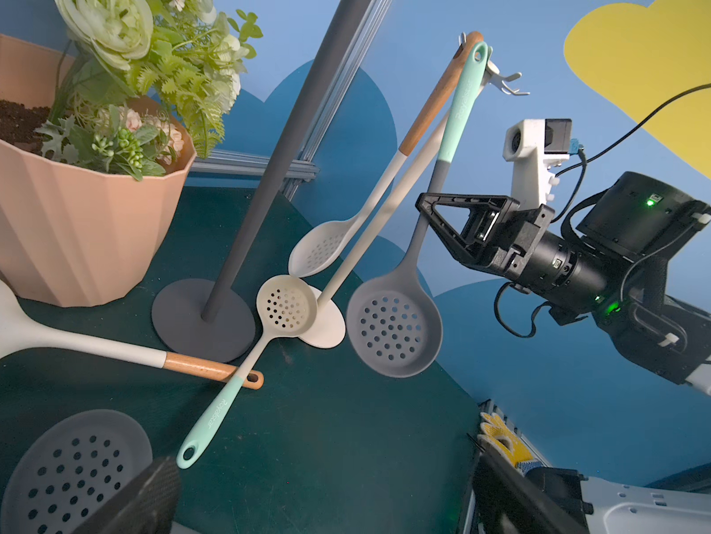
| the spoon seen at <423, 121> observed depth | 35.0cm |
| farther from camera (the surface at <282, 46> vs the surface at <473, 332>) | The surface at <473, 332> |
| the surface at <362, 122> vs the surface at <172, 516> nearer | The surface at <172, 516> |
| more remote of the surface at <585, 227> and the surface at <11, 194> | The surface at <585, 227> |
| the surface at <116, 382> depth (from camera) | 27.5cm |
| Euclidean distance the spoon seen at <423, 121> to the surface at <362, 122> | 39.2cm |
